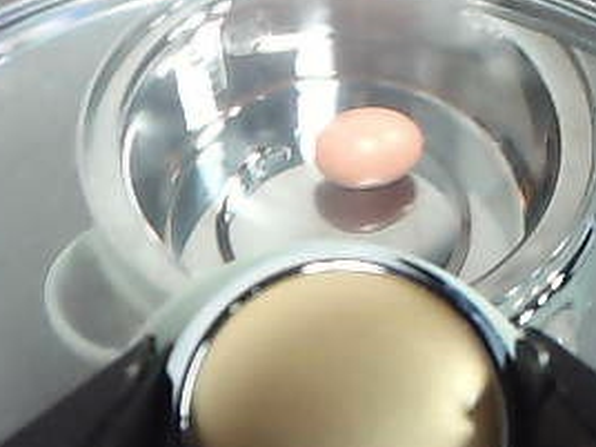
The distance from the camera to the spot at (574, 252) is 372 millimeters.
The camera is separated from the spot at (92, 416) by 107 millimeters.
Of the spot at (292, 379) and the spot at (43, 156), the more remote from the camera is the spot at (43, 156).
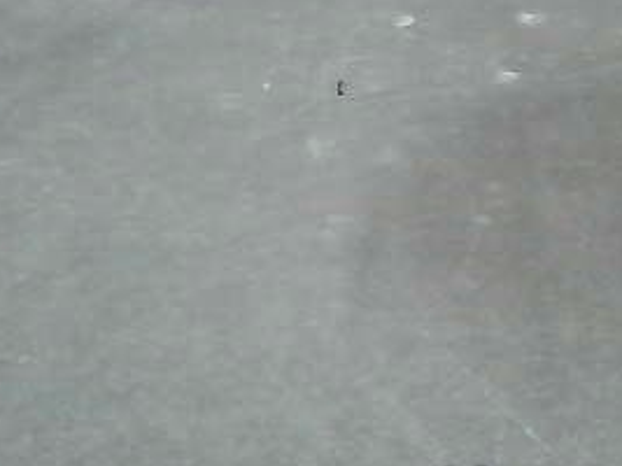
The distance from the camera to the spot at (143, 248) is 385 millimeters.
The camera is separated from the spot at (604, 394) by 299 millimeters.
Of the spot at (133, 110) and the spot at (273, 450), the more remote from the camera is the spot at (133, 110).
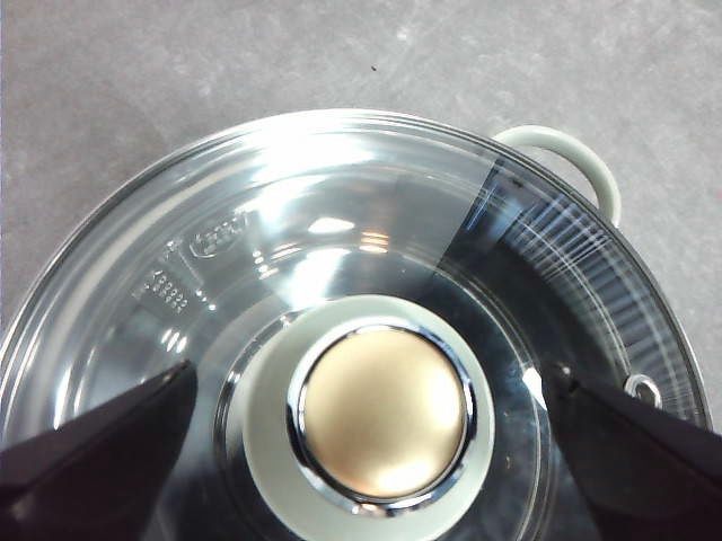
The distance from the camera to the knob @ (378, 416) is 123 millimeters.
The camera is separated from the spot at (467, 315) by 256 millimeters.
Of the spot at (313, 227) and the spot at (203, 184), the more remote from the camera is the spot at (313, 227).
